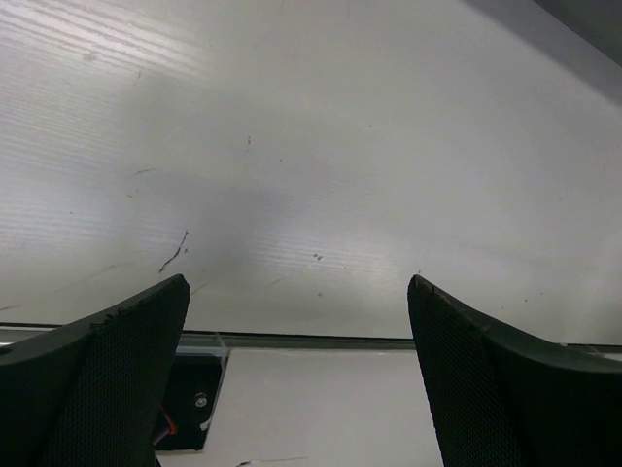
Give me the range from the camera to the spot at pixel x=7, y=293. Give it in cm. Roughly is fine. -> It's about 27 centimetres away.
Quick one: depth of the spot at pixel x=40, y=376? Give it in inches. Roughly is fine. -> 3 inches or so.
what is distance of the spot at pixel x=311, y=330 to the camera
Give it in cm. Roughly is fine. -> The spot at pixel x=311, y=330 sits about 38 centimetres away.
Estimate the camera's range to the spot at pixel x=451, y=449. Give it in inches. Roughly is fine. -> Looks like 4 inches.
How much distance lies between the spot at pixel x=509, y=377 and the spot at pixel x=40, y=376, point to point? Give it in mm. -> Best guess: 86 millimetres.
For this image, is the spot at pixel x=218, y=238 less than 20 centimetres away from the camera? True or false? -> false
